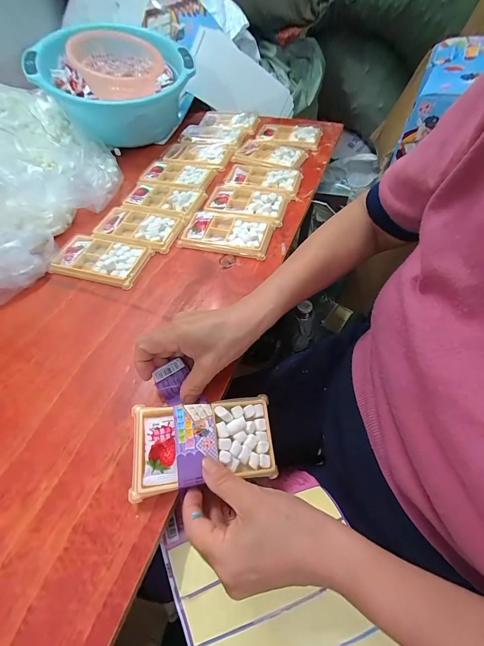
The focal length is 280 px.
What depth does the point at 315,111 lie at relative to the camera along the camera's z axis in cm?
100.4

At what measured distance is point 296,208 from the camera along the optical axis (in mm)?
479

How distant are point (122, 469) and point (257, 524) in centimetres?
14.1

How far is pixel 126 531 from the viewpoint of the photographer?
23.9 cm

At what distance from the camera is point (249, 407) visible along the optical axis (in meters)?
0.297

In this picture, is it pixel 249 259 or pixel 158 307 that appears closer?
pixel 158 307

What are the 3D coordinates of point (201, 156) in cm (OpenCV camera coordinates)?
(-8.0, -33.0, 56.0)

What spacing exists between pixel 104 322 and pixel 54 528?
0.700 ft

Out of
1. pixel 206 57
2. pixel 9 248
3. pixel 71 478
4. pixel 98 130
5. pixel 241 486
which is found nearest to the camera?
pixel 241 486

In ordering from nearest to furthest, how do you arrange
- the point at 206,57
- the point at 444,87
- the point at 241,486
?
the point at 241,486 → the point at 444,87 → the point at 206,57

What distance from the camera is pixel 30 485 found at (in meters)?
0.261

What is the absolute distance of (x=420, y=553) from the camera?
26.2cm

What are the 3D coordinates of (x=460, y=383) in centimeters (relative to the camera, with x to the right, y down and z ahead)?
(14.5, 4.0, 18.7)

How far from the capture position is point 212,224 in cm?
44.7

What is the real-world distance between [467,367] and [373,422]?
126 mm

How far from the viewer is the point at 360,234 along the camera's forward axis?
32.8 centimetres

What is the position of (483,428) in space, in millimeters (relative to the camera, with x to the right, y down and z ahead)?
(142, 62, 166)

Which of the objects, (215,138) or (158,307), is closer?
(158,307)

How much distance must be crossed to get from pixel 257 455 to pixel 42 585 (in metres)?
0.195

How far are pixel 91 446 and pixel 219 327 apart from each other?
174mm

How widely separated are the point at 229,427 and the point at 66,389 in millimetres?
188

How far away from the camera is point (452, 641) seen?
16.4 cm
